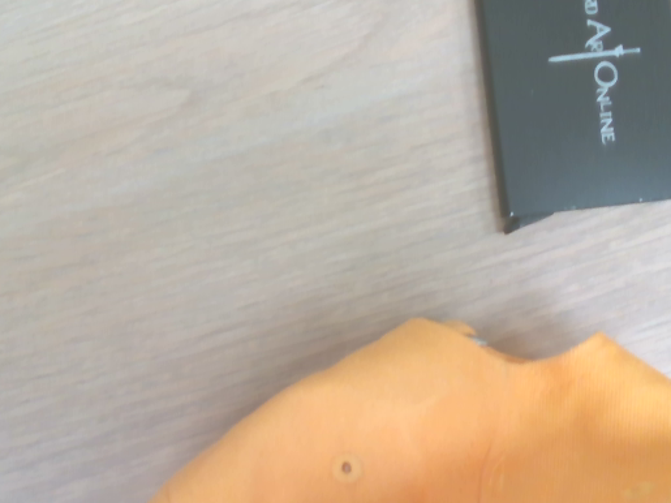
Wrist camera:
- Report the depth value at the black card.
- 9.4 inches
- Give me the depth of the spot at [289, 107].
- 9.4 inches
